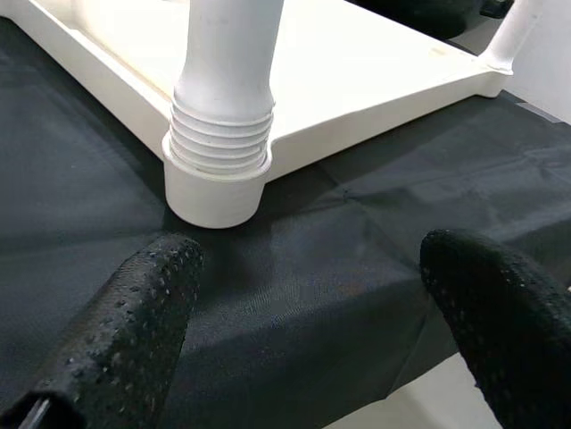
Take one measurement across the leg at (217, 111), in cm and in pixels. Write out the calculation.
True span ≈ 4.6 cm
Edge pixels: (171, 108), (273, 116)
Span in the image = √((273 - 171)² + (116 - 108)²) = 102 px
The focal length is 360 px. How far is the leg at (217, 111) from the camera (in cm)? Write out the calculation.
Depth = focal length · true span / span in the image = 360 · 4.6 / 102 = 16.2 cm
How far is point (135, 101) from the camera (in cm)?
22.2
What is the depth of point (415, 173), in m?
0.29
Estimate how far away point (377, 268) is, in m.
0.20
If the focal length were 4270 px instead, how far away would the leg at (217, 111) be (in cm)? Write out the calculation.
Depth = focal length · true span / span in the image = 4270 · 4.6 / 102 = 192.6 cm
